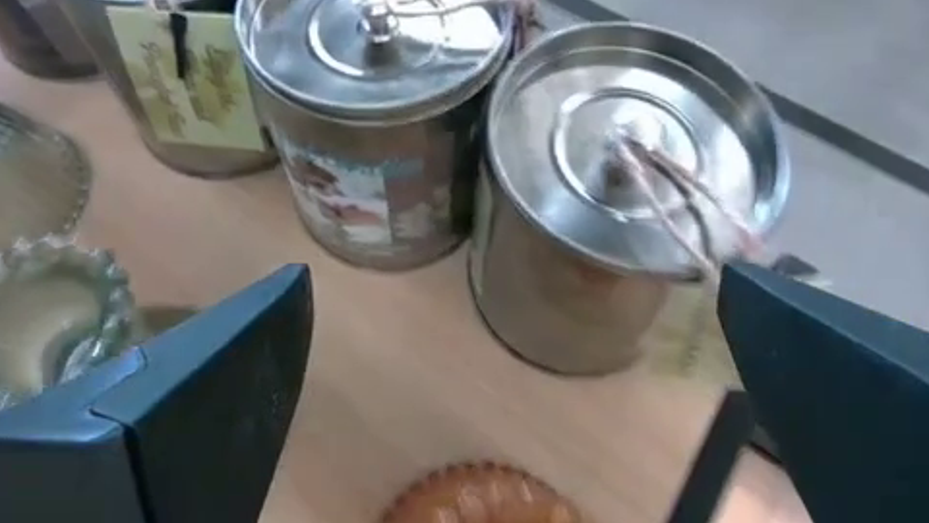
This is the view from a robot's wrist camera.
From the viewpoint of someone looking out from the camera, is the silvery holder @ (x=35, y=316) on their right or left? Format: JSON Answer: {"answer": "left"}
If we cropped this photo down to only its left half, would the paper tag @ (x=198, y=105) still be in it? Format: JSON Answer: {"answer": "yes"}
